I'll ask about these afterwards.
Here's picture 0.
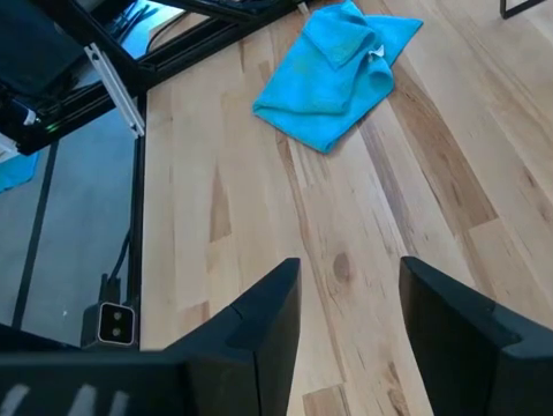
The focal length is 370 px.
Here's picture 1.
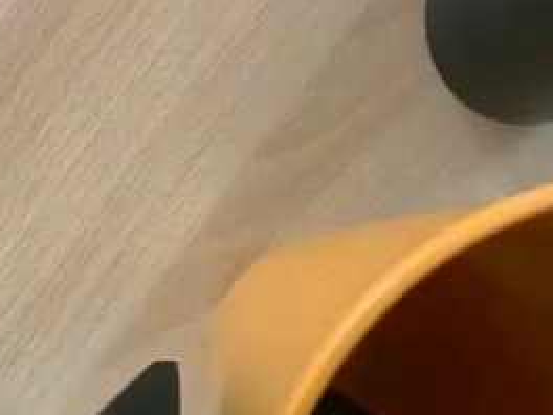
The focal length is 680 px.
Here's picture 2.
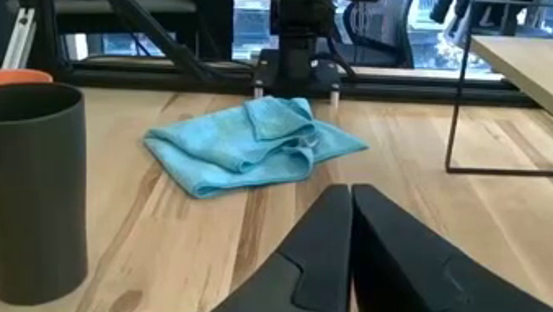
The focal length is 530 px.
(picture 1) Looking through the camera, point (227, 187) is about 188 millimetres away.
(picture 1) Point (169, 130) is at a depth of 184 millimetres.
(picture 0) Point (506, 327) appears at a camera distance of 61 millimetres.
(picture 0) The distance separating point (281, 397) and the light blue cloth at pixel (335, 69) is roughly 470 millimetres.
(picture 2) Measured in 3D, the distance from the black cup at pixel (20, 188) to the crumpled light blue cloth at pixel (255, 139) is 302 millimetres.
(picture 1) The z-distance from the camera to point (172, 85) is 184 millimetres.
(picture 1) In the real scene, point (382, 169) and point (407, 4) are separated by 44 millimetres, point to point.
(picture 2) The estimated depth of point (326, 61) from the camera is 818 millimetres.
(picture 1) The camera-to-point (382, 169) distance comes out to 197 millimetres.
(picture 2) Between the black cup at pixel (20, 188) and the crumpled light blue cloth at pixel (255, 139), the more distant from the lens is the crumpled light blue cloth.
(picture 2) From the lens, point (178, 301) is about 371 millimetres away.
